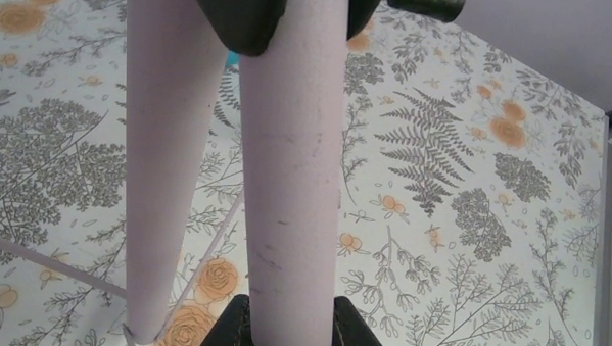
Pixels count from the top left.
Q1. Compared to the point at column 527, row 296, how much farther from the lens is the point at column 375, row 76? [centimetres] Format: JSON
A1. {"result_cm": 10.1}

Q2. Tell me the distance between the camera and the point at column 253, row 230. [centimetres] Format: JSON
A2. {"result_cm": 6.2}

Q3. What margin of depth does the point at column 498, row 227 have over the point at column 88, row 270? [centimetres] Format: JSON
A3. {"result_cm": 13.0}

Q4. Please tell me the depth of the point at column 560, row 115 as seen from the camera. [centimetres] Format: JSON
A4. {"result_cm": 53.1}

